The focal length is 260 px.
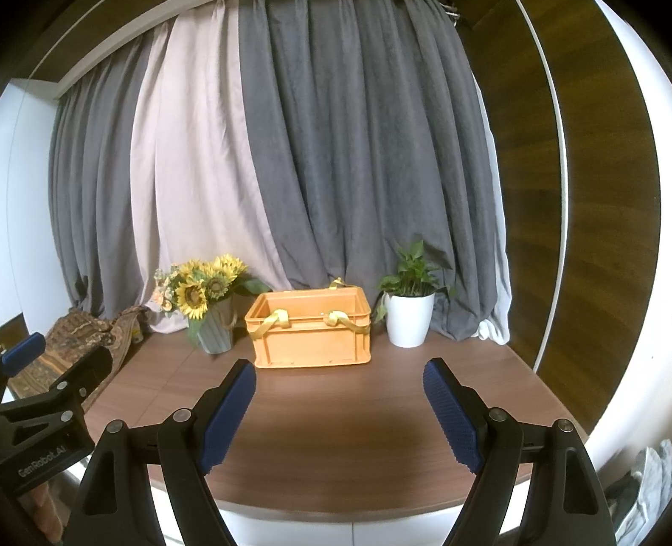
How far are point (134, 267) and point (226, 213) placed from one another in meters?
0.471

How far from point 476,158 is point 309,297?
0.593 meters

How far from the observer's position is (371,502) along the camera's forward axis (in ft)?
0.842

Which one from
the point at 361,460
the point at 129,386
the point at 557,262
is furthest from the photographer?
the point at 129,386

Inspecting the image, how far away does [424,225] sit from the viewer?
26.47 inches

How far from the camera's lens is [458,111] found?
1.730ft

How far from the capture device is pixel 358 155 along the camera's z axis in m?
0.633

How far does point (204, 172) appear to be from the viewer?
0.673m

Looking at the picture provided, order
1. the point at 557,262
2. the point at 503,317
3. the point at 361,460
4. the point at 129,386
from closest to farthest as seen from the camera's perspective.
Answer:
1. the point at 361,460
2. the point at 557,262
3. the point at 129,386
4. the point at 503,317

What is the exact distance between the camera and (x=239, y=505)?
244mm

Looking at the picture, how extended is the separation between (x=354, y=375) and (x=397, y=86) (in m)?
0.763

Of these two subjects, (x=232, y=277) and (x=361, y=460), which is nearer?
(x=361, y=460)

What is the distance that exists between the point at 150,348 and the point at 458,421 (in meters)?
0.912

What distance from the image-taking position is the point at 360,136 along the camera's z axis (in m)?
0.617

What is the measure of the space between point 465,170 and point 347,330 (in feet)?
1.635

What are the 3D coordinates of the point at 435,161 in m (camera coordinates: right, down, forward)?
(0.261, -0.298, 0.612)

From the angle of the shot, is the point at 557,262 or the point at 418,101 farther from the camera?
the point at 418,101

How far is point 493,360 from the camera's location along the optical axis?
55.9 centimetres

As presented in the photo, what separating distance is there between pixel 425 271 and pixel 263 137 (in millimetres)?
580

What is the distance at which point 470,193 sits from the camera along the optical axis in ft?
1.917

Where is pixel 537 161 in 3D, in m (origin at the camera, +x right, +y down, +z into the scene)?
(0.464, -0.270, 0.434)

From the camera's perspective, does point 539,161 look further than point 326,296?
No

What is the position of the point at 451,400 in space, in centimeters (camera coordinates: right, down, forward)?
(4.0, 4.3, 7.6)
